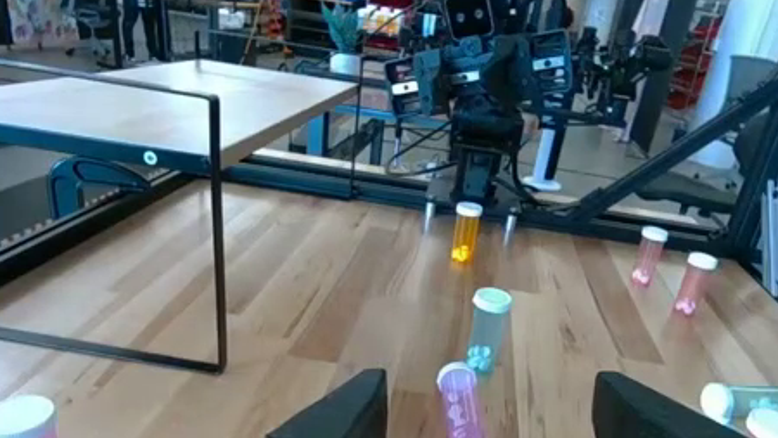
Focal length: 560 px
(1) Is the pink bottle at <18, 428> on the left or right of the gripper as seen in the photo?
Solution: left
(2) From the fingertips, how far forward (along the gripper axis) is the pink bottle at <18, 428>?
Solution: 3.9 in
